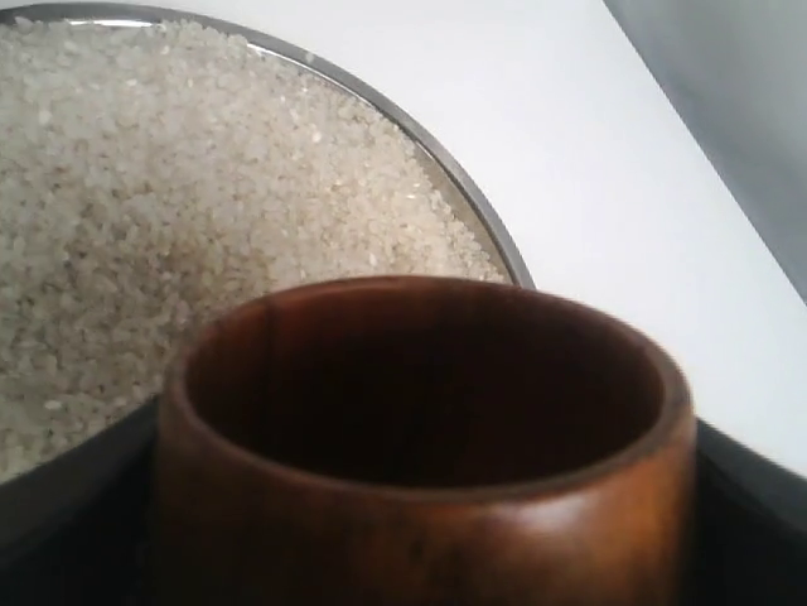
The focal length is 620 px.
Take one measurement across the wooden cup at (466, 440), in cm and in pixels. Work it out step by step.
Physical span ≈ 7.0 cm
Opposite edges: (159, 440), (694, 440)
Apparent span = 694 - 159 = 535 px
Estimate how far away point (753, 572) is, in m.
0.077
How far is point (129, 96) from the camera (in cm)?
19.8
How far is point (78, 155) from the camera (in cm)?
18.3
